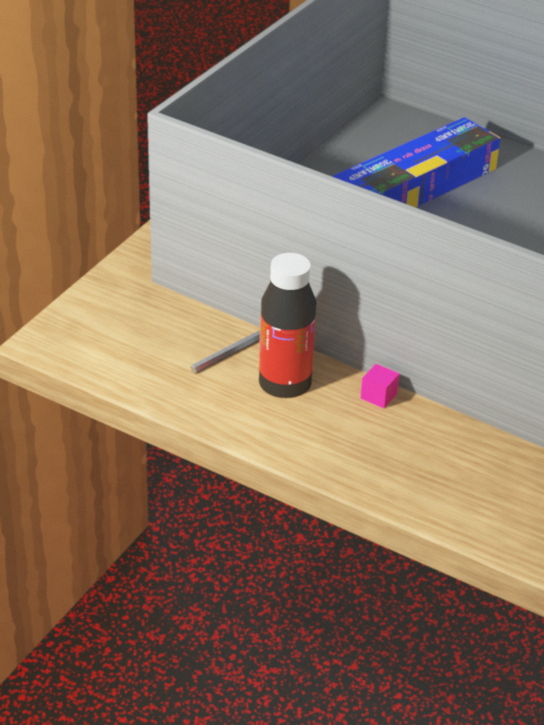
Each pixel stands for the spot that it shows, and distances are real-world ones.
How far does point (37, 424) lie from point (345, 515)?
3.033ft

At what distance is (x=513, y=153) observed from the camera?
5.115ft

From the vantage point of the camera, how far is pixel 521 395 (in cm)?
121.6

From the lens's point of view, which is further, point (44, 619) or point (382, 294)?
point (44, 619)

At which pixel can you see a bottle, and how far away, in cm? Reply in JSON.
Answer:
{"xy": [287, 328], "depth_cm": 122.3}

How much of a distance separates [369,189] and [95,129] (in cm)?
57.6

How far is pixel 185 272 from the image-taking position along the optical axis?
53.27 inches

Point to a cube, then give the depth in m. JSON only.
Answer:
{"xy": [380, 386], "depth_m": 1.251}

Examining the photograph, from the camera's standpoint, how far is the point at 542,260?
113.6cm

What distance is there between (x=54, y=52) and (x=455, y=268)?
2.488 feet

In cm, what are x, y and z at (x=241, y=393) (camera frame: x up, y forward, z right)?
(-2.5, 127.2, -2.4)

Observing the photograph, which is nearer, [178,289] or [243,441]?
[243,441]

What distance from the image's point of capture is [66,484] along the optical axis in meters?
2.168

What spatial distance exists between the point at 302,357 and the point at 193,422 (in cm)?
10.0

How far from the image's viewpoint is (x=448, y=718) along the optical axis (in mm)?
2183

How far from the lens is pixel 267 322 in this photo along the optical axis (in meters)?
1.229

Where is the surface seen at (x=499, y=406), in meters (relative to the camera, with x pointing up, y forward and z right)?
(-0.035, 1.235, 0.179)

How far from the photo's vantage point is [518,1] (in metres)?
1.490
